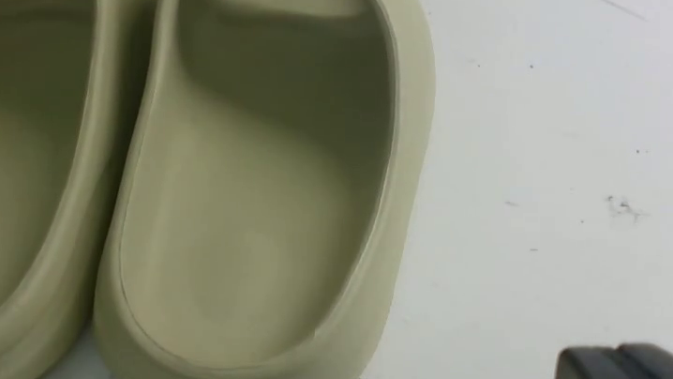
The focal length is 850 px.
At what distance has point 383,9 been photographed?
29.6cm

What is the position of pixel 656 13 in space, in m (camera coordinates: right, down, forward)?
(0.156, -0.086, 0.437)

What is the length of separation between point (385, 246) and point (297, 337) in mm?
40

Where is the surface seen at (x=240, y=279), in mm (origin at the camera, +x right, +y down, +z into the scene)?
(-31, 29, 271)

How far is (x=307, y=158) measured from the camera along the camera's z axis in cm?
31.0

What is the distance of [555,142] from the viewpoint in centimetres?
36.3

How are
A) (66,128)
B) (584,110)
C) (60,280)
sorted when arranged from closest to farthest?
(60,280) → (66,128) → (584,110)

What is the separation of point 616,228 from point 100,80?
7.72 inches

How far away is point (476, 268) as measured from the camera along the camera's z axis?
0.309 meters

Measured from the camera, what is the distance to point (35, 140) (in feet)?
1.002

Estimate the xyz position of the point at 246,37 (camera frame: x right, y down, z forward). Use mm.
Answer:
(-36, -61, 343)

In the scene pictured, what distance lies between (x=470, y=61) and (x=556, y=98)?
42 millimetres

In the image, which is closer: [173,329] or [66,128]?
[173,329]

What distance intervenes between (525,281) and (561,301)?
14 mm

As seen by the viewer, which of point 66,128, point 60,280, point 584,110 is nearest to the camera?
point 60,280

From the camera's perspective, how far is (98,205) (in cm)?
26.5

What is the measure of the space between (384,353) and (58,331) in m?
0.104

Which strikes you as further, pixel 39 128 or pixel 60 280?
pixel 39 128

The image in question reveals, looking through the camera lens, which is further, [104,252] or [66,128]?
[66,128]

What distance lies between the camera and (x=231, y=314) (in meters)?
0.263

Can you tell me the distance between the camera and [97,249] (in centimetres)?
26.4

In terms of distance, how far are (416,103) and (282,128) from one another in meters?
0.051

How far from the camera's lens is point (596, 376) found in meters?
0.108
